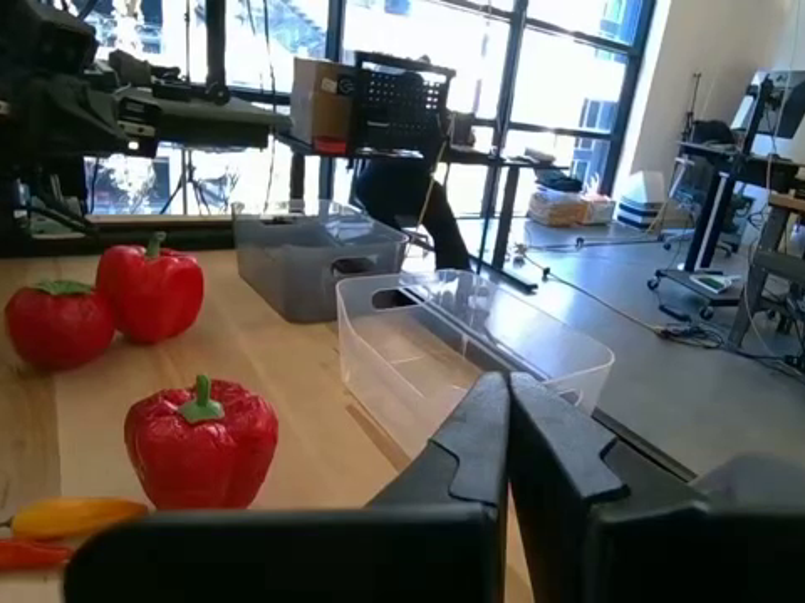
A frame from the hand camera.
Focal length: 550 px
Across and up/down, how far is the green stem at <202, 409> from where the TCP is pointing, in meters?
0.143 m left, 0.090 m down
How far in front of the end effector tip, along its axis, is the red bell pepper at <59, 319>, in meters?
0.256 m
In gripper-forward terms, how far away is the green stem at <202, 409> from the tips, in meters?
0.141 m
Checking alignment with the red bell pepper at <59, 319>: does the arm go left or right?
left
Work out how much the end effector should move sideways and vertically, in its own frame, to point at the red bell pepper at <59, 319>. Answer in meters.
0.297 m left, 0.088 m down
